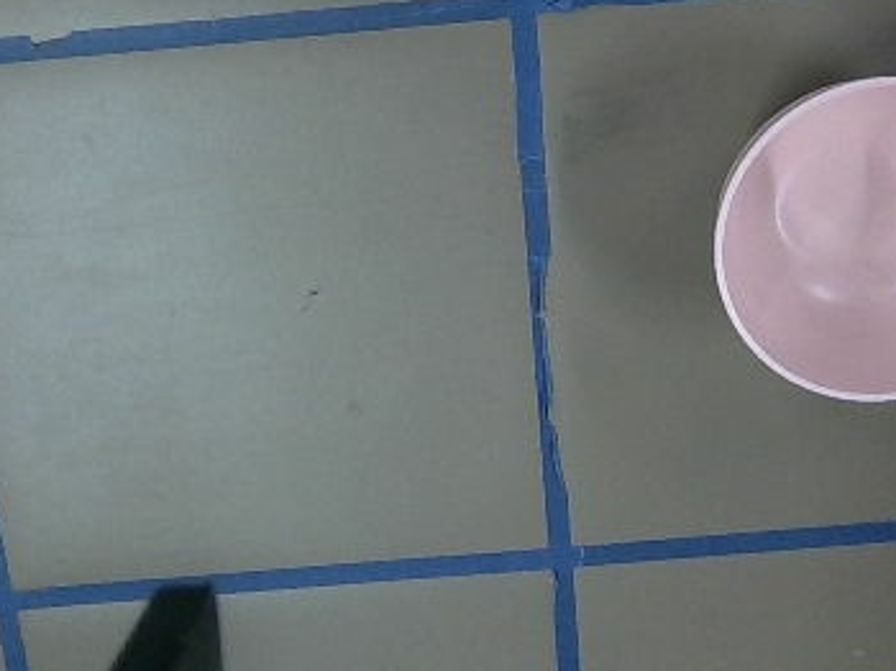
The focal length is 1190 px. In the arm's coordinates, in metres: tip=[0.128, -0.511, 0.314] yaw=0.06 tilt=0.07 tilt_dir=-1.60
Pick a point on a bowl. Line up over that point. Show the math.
Bowl: pixel (881, 226)
Spot straight below the gripper: (522, 178)
Error right in the image ≈ 0.142 m
Error up in the image ≈ -0.023 m
Image right, in the arm's axes = (cos(yaw), sin(yaw)) = (cos(0.06), sin(0.06)) = (0.998, 0.060)
Image up, in the arm's axes = (-sin(yaw), cos(yaw)) = (-0.060, 0.998)
Move = error right × image right + error up × image up = 0.142 × (0.998, 0.060) + (-0.023) × (-0.060, 0.998) = (0.143, -0.014) m
Goal = tip + move = (0.128, -0.511) + (0.143, -0.014) = (0.271, -0.525) m
Length of the move = √(0.143² + (-0.014)²) = 0.144 m
Lined up before the move (within 0.02 m)? 0.144 ≥ 0.02, so no
